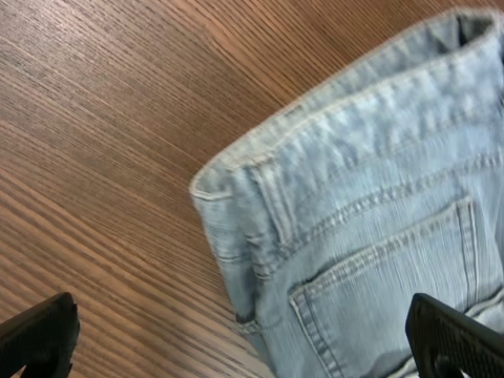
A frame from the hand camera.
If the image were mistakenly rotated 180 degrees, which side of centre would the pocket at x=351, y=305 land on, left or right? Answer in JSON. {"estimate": "left"}
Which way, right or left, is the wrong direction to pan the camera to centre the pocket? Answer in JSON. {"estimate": "left"}
